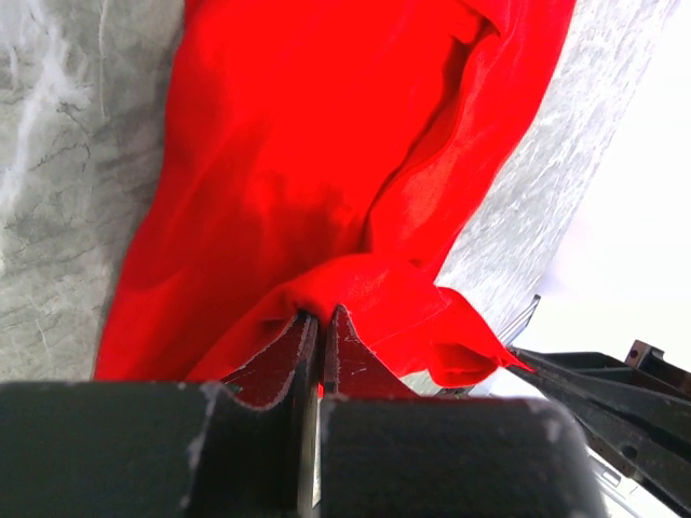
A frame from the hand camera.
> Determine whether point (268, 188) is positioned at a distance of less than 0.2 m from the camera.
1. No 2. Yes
2
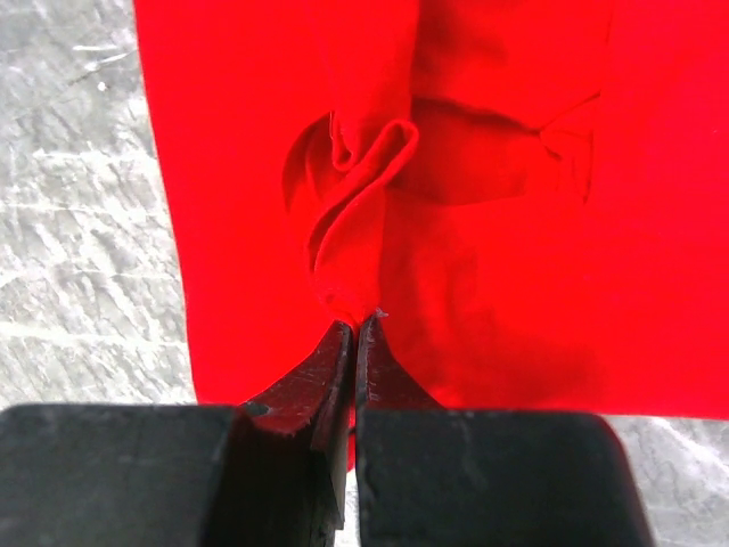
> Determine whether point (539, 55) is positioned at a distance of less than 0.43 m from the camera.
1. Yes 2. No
1
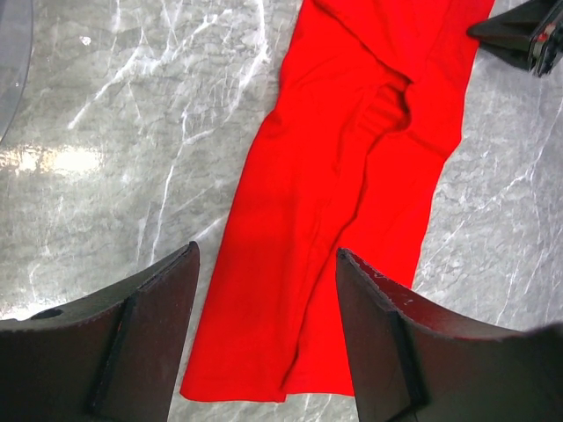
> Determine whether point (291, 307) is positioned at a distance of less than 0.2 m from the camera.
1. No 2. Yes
1
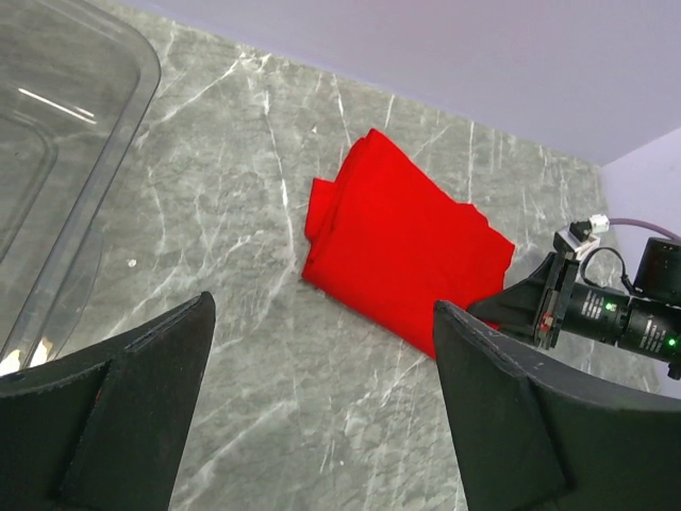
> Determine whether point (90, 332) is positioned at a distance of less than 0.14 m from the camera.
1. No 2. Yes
1
